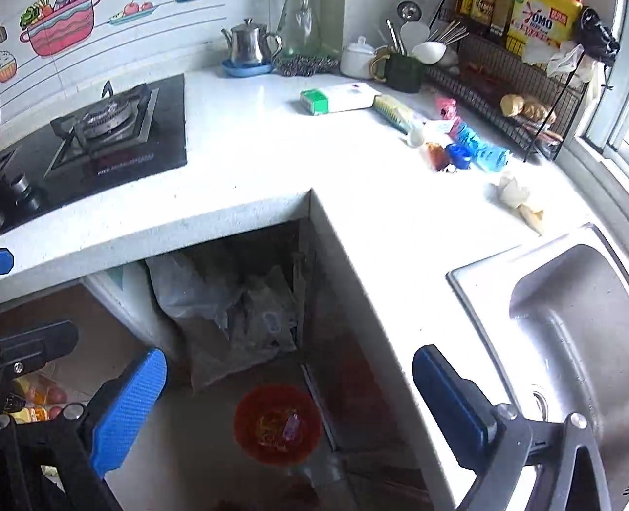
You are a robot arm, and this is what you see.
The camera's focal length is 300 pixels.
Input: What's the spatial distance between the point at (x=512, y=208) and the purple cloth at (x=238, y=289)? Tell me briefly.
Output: The camera can't see the purple cloth from here.
Input: What's the camera's distance to the blue wrapper at (x=483, y=151)? Tell me briefly.
Output: Its depth is about 39.0 centimeters.
Input: Give the depth of the point at (x=528, y=263) relative to the camera. Tell me briefly.
Output: Somewhere near 29.5 centimeters.
Input: What is the distance between the camera and the point at (x=44, y=232)? Tell me briefly.
Output: Somewhere near 27.6 centimeters.
